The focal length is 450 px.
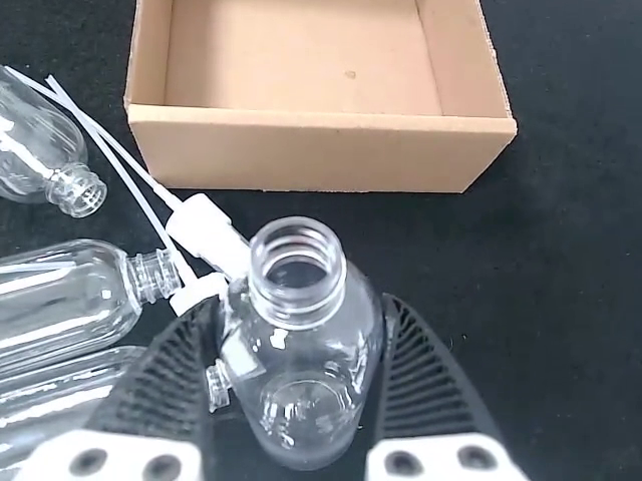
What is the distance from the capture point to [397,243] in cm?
21.6

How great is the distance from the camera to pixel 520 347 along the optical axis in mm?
203

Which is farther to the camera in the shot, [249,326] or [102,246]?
[102,246]

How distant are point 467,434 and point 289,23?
22.6 cm

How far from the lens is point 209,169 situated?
0.19 metres

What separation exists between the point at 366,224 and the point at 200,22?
0.14 metres

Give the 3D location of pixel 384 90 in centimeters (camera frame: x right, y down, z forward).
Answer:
(3.6, -7.6, 23.9)

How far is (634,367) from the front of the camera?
20.5cm

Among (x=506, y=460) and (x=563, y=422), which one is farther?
(x=563, y=422)

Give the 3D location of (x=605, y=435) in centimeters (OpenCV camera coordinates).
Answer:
(12.2, 8.5, 19.2)

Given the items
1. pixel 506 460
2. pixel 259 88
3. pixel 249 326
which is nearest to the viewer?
pixel 506 460

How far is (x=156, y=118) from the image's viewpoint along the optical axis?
0.16 meters

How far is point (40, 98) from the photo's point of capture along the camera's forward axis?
0.628 ft

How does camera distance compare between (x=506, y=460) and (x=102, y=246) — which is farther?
(x=102, y=246)

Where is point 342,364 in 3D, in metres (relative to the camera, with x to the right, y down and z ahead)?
(0.007, 0.031, 0.110)

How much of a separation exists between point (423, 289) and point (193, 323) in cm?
12.4

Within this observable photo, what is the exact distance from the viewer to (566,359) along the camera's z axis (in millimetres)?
201

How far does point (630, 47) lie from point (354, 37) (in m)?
0.18

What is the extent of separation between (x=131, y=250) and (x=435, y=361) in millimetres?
138

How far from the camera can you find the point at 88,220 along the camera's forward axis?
7.63 inches

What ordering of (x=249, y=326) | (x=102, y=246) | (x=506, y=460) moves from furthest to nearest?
(x=102, y=246), (x=249, y=326), (x=506, y=460)

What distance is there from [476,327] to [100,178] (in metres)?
0.18

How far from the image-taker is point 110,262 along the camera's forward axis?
16.8cm
